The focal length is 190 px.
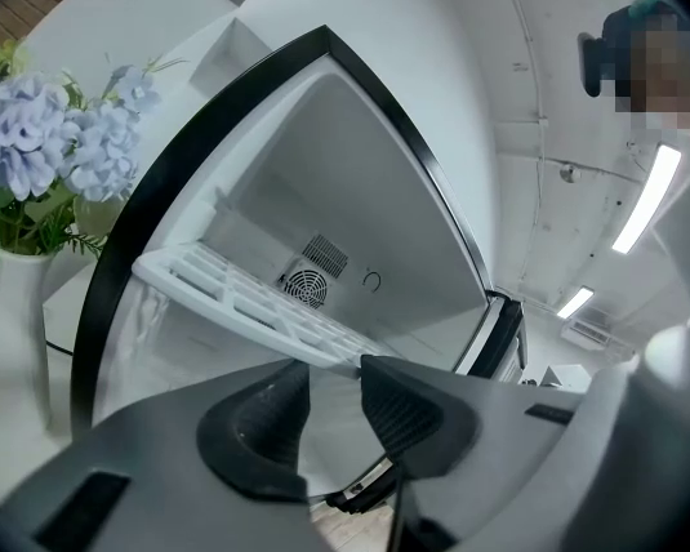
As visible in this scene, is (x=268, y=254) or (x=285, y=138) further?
(x=268, y=254)

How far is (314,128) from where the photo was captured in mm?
131

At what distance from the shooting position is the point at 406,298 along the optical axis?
0.380 meters

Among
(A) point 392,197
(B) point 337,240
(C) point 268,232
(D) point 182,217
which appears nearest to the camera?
(D) point 182,217

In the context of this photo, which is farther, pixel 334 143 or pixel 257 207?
pixel 257 207

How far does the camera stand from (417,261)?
0.276 m

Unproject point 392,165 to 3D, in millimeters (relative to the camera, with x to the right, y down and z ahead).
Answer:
(39, -87, 139)

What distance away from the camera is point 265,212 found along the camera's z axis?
26.6 centimetres

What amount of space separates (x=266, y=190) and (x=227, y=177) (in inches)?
7.03

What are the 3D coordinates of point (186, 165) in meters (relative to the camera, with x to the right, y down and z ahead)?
(-0.072, -0.050, 0.065)

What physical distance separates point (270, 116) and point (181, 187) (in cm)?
6.0

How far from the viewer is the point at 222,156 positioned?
2.87 inches

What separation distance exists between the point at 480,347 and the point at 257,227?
0.385 metres

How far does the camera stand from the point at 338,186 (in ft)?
0.678

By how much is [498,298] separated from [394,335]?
193mm

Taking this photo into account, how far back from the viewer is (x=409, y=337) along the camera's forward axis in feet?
1.107

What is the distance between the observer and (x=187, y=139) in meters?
0.061

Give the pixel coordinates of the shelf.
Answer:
(241, 298)
